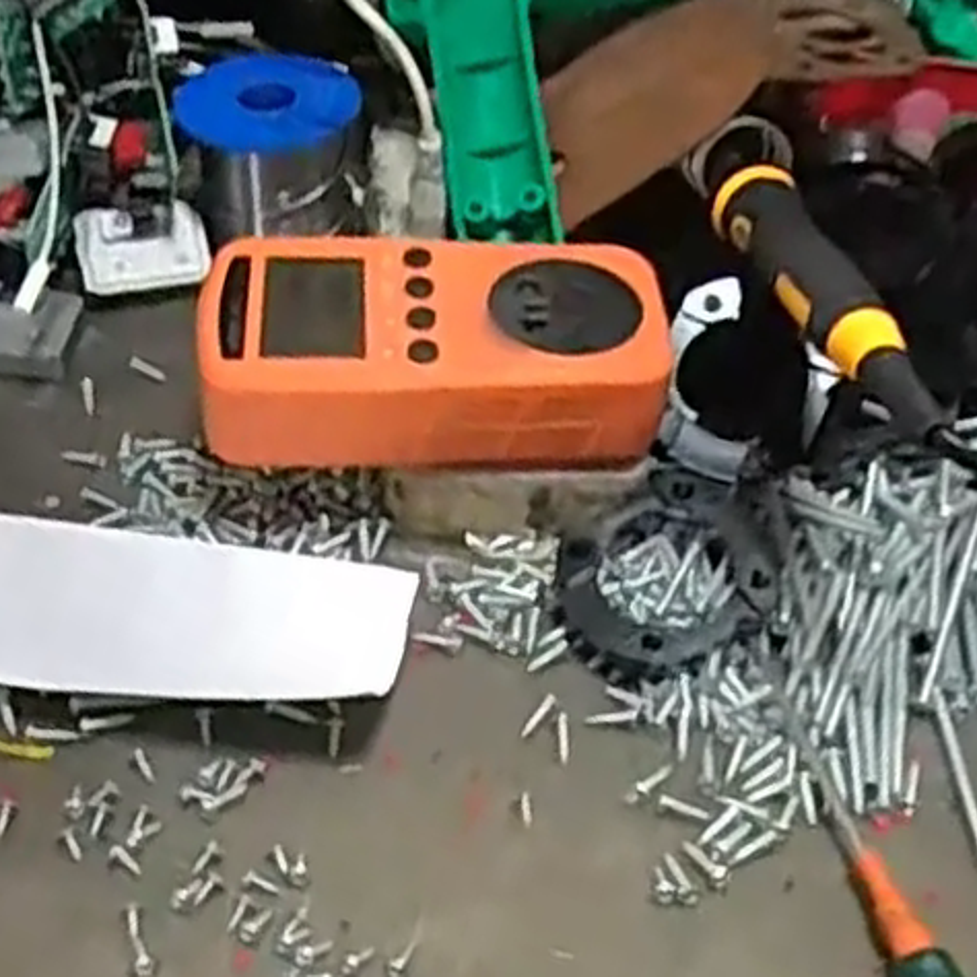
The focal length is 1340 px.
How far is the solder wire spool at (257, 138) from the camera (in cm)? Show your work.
Edge pixels: (178, 129), (364, 131)
Physical size ~ 6.7 cm
Size in the image = sqrt((364 - 178)**2 + (131 - 129)**2) = 186 px
Depth = focal length * physical size / size in the image = 1340 * 6.7 / 186 = 48.3 cm
